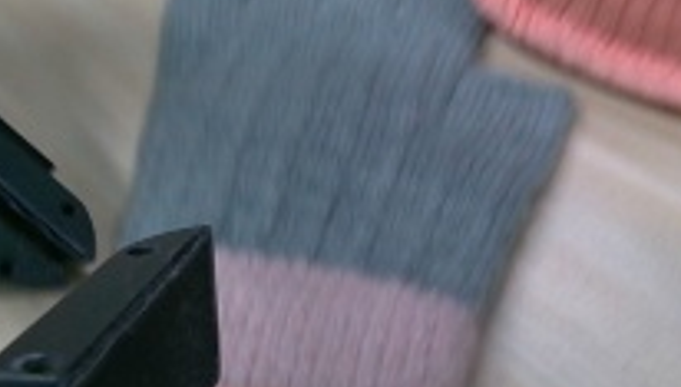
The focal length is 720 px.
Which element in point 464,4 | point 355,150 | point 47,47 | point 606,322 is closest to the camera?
point 606,322

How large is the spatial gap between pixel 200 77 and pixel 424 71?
5.8 centimetres

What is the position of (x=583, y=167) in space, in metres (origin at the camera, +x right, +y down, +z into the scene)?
(0.057, -0.006, 0.162)

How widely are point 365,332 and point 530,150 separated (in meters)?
0.058

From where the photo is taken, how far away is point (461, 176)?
159mm

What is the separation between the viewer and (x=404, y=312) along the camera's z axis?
14.3 cm

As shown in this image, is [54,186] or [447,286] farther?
[54,186]

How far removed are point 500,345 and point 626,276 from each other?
31 millimetres

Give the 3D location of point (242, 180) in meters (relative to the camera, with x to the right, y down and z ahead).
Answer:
(-0.021, -0.003, 0.160)

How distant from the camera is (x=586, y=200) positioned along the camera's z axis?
0.158m

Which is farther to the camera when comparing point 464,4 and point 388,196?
point 464,4

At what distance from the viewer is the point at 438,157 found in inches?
6.40

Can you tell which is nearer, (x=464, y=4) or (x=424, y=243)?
(x=424, y=243)

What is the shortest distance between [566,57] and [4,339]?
14.6 cm

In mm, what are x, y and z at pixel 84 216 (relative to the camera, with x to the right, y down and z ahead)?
(-57, 5, 169)

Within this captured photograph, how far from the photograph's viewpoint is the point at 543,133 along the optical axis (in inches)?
6.50

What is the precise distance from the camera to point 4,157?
0.161m

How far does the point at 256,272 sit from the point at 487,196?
0.052 meters

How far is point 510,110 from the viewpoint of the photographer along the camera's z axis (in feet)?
0.555

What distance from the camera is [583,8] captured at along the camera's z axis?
16.6 cm

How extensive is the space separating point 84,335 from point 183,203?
93 mm

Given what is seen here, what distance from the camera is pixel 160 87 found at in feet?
0.644

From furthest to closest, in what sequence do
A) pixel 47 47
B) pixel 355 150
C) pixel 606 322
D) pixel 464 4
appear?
pixel 47 47
pixel 464 4
pixel 355 150
pixel 606 322
